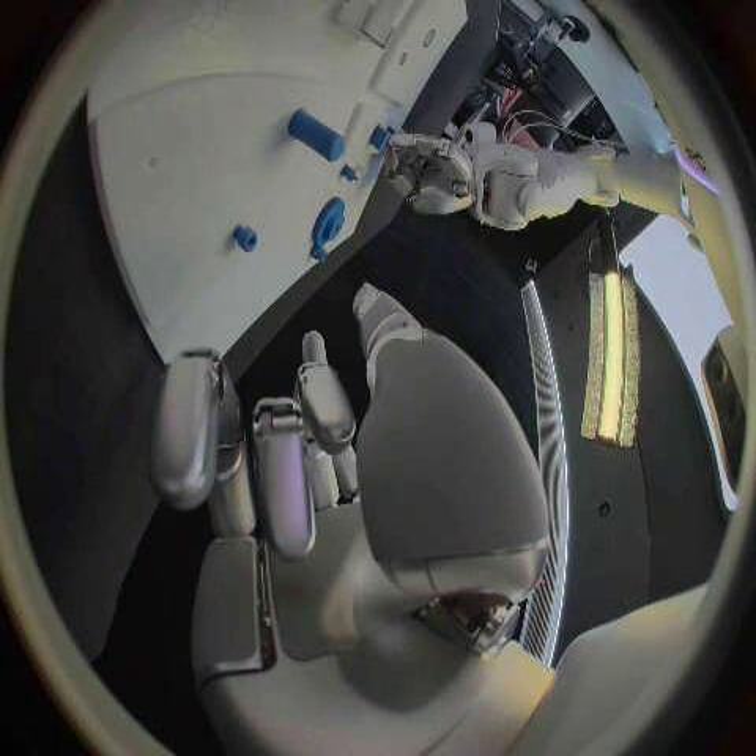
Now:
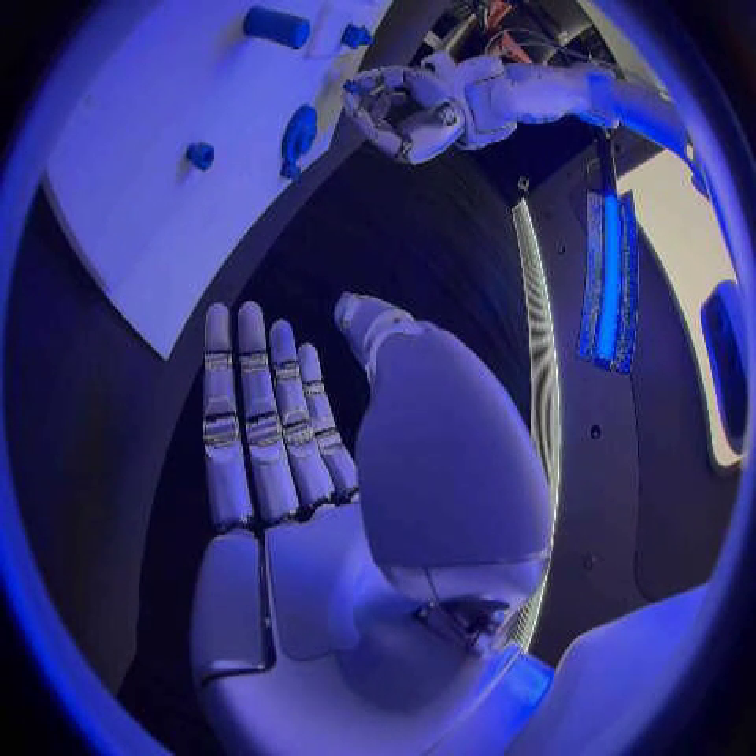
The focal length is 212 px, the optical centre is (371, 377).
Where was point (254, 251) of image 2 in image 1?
[278, 319]
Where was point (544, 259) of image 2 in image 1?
[551, 339]
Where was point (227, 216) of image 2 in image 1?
[259, 288]
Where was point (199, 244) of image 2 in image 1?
[232, 309]
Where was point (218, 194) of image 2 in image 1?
[253, 269]
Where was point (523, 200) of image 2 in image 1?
[531, 282]
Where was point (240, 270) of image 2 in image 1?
[263, 334]
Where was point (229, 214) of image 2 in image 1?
[260, 287]
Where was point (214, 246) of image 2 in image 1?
[245, 312]
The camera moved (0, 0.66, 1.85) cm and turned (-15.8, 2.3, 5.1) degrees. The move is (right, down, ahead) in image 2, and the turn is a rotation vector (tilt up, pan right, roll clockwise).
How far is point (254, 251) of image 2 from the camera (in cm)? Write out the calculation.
In image 1: (278, 319)
Lens distortion: too large to triangulate
Depth by eye ≈ 28.2 cm
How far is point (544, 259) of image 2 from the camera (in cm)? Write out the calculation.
In image 1: (551, 339)
Lens distortion: too large to triangulate
Depth by eye ≈ 144.0 cm
